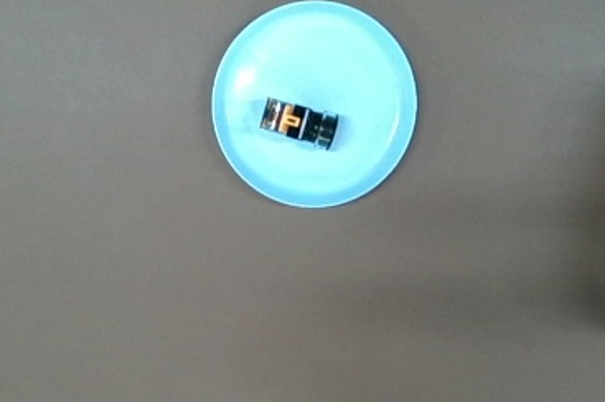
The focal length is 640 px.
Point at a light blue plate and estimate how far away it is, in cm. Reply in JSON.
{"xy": [315, 55], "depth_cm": 58.3}
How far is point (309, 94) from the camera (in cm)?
58.9
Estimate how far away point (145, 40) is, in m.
0.591
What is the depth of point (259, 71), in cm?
58.6
